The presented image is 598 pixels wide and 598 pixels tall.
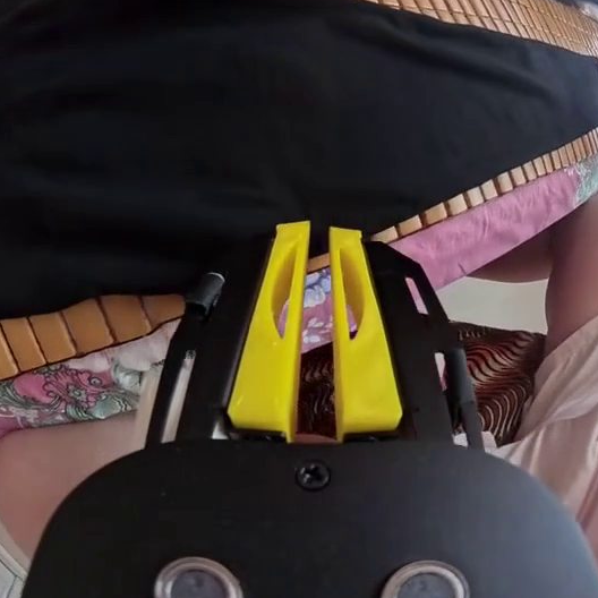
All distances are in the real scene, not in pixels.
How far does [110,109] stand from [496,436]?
42.2 cm

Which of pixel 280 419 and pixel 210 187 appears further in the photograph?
pixel 210 187

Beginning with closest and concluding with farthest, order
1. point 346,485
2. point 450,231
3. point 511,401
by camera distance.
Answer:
1. point 346,485
2. point 450,231
3. point 511,401

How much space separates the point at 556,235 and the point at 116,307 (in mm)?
568

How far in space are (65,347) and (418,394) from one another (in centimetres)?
18.8

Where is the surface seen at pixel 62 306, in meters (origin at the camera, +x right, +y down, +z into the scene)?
(-0.135, 0.011, 0.157)

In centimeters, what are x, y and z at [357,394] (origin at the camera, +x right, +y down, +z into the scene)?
(1.3, 2.2, 7.1)

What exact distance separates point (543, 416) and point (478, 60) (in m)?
0.35

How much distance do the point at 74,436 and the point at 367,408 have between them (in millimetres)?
239

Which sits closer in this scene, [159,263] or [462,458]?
[462,458]

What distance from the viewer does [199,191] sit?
170mm

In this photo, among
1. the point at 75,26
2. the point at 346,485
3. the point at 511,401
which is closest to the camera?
the point at 346,485

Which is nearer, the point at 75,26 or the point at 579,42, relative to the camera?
the point at 75,26

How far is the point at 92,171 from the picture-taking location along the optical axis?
0.493 feet

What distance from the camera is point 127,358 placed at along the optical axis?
18.1cm

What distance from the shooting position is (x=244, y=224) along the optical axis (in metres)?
0.18

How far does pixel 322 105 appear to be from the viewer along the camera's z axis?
18.3 cm

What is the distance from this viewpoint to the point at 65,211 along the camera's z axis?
14.8 cm

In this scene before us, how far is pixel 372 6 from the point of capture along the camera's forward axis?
0.18 m

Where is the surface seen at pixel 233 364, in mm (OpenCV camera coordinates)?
(-16, 16, 77)

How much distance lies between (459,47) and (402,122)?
0.12 meters

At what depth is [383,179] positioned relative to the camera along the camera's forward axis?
8.03 inches

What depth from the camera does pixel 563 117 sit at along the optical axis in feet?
0.87
